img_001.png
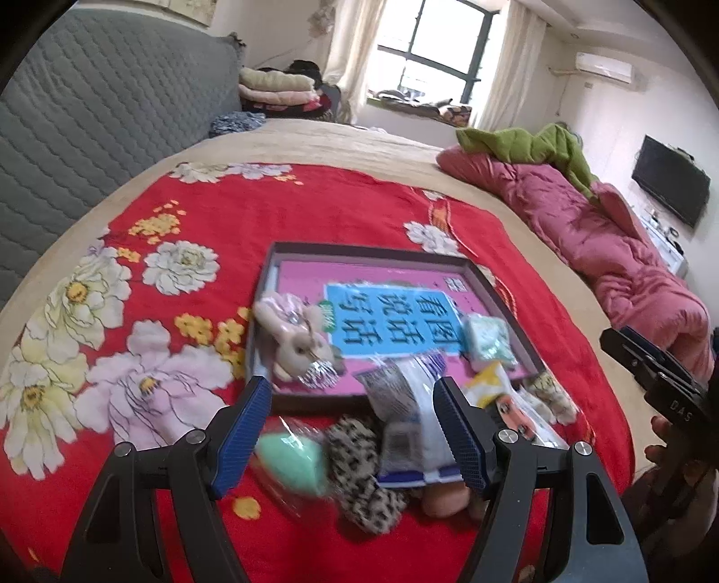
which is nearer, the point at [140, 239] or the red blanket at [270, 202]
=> The point at [140, 239].
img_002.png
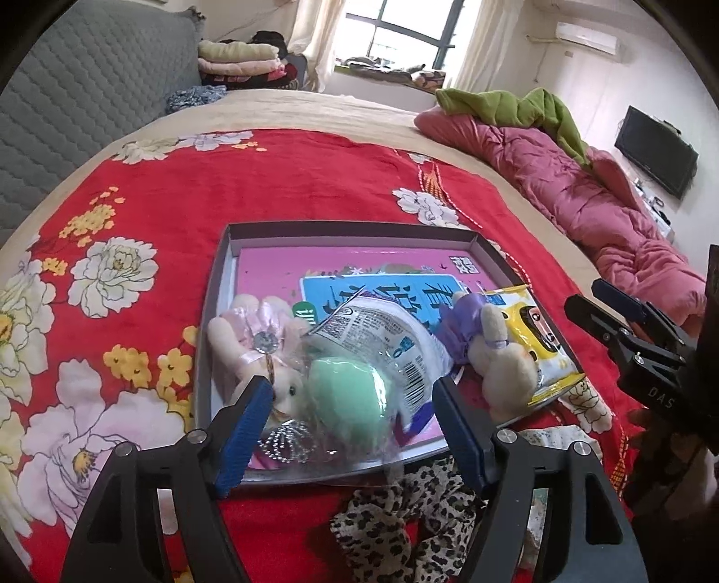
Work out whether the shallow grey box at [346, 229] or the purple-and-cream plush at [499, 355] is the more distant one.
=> The shallow grey box.
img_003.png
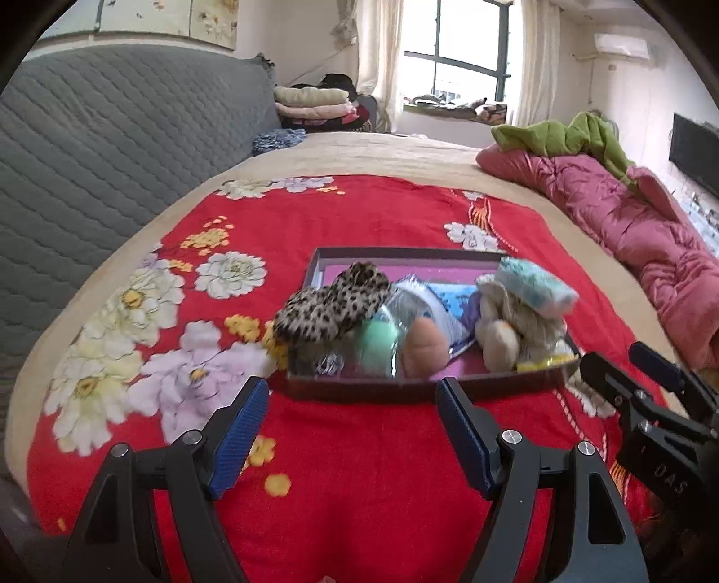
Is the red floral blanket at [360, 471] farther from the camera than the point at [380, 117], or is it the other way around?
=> The point at [380, 117].
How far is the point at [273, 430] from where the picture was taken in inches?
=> 8.0 in.
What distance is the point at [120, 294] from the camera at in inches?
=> 11.2 in.
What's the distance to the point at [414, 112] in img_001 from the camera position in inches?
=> 89.6 in.
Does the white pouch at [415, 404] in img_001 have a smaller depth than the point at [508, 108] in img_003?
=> Yes.
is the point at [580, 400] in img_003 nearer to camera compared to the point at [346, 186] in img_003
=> Yes.
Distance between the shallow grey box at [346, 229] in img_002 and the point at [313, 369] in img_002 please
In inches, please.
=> 7.2 in.
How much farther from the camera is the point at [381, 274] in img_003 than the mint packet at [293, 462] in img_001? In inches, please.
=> 3.7 in.
